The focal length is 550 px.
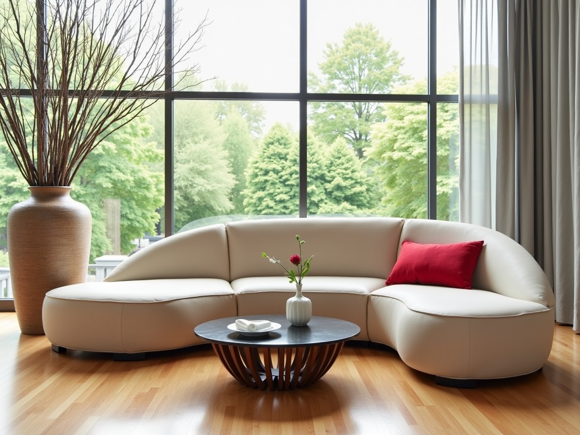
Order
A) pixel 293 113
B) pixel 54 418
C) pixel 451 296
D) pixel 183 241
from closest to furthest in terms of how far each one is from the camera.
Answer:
pixel 54 418 < pixel 451 296 < pixel 183 241 < pixel 293 113

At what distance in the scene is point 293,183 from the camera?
4.79m

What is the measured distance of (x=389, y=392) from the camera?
106 inches

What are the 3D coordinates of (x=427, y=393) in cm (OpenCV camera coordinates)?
(67, 86, 265)

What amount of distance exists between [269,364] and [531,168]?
3014 mm

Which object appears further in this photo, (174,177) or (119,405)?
(174,177)

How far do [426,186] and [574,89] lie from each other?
4.50 feet

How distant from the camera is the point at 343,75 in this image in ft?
15.7

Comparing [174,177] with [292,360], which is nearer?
[292,360]

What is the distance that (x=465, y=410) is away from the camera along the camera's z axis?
7.93 ft

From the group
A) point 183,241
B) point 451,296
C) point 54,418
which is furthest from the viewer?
point 183,241

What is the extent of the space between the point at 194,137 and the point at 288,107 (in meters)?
0.86

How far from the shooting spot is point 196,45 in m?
4.71

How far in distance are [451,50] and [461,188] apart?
4.05 ft

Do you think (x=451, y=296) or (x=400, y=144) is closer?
(x=451, y=296)

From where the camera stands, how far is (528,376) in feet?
9.51

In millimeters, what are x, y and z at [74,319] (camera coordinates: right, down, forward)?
(-1279, 604, 3236)

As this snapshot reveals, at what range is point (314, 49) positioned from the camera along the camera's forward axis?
4.78 metres

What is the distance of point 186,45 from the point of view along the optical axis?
15.4 ft

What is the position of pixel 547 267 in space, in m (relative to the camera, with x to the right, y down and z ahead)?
(2.08, 0.40, 4.41)

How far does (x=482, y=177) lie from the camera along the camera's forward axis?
181 inches

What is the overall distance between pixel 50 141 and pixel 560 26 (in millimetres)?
3881

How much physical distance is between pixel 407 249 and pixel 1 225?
345 centimetres
